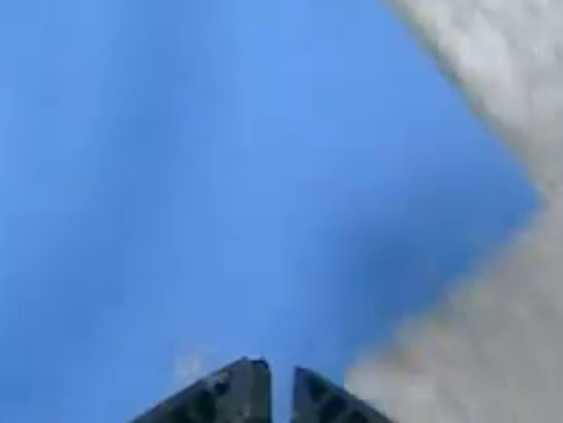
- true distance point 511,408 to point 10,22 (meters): 0.14
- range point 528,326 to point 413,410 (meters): 0.03
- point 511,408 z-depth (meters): 0.20
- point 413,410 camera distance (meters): 0.20
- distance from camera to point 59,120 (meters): 0.17
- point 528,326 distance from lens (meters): 0.20
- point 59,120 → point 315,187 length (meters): 0.05
